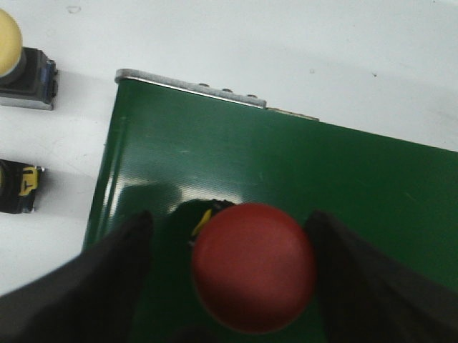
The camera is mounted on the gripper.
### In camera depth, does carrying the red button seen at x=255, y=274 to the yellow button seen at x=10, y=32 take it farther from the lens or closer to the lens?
farther

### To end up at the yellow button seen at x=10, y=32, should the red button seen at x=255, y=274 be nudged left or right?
left

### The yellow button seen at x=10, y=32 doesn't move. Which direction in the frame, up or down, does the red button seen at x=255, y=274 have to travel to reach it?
up

